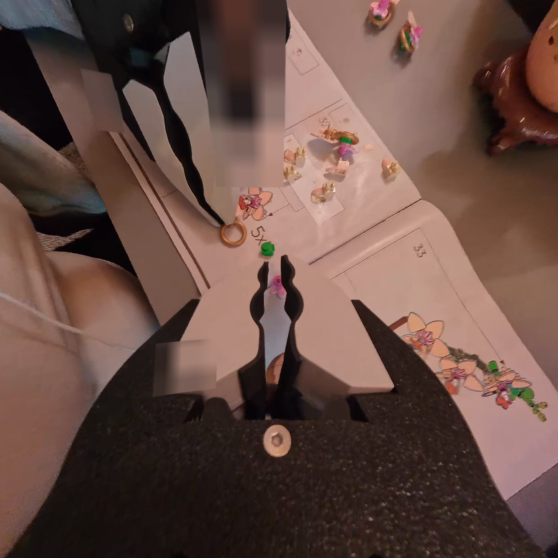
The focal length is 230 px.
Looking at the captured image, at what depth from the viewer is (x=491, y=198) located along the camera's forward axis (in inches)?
6.98

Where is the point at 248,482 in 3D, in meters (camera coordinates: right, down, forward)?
(-0.006, 0.038, 0.043)

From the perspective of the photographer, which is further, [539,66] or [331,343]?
[539,66]

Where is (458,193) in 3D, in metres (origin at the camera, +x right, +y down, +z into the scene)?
(0.137, -0.065, 0.178)

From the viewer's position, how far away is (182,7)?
0.100 metres

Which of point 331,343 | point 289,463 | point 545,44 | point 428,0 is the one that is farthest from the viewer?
point 428,0

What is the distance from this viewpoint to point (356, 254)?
17.1 cm

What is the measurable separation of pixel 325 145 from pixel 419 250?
4.20 inches

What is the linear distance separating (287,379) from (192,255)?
0.364ft

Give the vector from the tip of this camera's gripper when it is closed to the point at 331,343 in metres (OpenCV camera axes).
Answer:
(0.019, 0.031, -0.067)

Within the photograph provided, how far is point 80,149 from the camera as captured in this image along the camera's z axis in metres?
0.183

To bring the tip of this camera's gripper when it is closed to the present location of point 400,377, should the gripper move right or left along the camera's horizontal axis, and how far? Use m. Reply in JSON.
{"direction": "right", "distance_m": 0.036}

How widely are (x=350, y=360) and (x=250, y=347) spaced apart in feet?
0.101

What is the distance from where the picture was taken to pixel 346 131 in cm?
16.8

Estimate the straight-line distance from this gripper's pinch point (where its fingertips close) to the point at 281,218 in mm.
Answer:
47

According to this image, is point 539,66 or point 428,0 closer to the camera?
point 539,66

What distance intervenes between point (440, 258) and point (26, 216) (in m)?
0.297

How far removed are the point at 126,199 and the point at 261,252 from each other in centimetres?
11.0

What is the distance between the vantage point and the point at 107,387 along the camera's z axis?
0.063 m

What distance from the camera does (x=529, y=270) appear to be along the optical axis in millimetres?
170

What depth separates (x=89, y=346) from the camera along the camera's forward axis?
185 mm

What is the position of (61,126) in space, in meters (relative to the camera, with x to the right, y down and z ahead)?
(-0.219, -0.153, 0.235)

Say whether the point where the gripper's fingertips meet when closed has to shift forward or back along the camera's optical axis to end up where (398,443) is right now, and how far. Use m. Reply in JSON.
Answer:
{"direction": "back", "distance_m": 0.094}

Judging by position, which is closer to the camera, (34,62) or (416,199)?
(416,199)

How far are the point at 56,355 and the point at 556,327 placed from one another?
0.330m

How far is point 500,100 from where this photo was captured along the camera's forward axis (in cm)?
16.4

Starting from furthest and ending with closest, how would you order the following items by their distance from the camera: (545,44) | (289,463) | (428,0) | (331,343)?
(428,0) → (545,44) → (331,343) → (289,463)
